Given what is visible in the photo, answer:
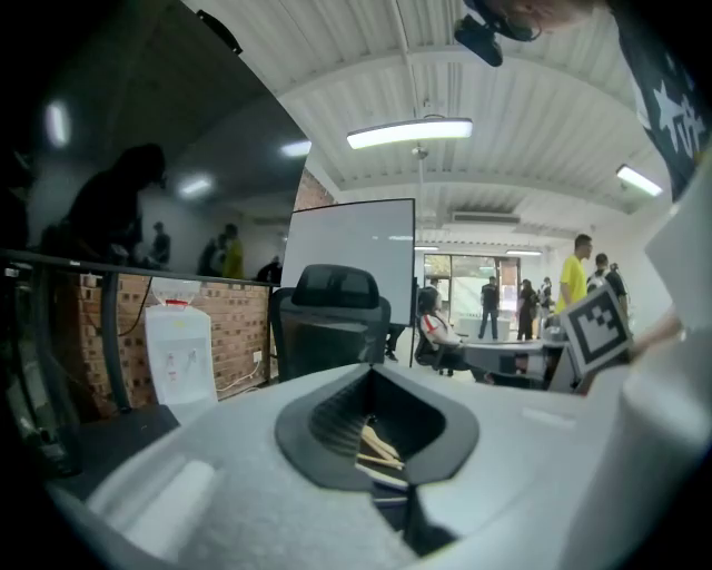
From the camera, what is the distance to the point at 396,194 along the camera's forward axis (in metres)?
2.550

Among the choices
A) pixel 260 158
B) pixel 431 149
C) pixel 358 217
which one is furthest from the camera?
pixel 431 149

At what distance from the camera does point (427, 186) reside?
7.451 ft

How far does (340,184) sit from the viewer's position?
7.872 feet

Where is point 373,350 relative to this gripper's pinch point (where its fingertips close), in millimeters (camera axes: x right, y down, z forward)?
(36, 219, 535)

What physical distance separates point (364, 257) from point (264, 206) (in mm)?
700

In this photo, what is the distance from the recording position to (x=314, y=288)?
1.928ft

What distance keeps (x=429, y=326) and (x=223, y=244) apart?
1.492 meters

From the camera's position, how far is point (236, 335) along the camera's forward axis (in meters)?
1.023

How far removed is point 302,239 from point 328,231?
0.238 metres

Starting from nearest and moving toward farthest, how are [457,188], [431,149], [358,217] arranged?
[358,217] < [431,149] < [457,188]

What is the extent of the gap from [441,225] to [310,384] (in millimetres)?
3559

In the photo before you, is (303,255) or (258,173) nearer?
(258,173)

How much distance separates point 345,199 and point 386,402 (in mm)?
2894

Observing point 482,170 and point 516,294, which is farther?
point 516,294

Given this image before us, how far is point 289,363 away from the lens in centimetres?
52.2

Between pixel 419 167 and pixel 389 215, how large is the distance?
4.142 ft

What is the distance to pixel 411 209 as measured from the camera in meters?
1.011

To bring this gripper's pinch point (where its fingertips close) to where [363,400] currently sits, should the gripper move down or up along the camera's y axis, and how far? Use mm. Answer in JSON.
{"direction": "down", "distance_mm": 19}

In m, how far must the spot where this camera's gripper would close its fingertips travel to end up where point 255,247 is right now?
0.505

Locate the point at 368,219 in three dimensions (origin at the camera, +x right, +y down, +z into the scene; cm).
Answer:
(4.4, -42.4, 109.0)

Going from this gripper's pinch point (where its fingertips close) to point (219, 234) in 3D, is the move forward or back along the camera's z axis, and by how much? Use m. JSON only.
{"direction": "forward", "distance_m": 0.227}

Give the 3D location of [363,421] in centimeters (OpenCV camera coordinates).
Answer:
(0.1, 8.7, 8.8)

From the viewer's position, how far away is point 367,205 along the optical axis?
110.3 cm

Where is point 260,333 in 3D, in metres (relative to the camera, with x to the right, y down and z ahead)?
(-0.845, 0.425, 1.240)

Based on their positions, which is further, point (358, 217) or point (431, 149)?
point (431, 149)

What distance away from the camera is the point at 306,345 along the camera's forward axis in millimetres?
560
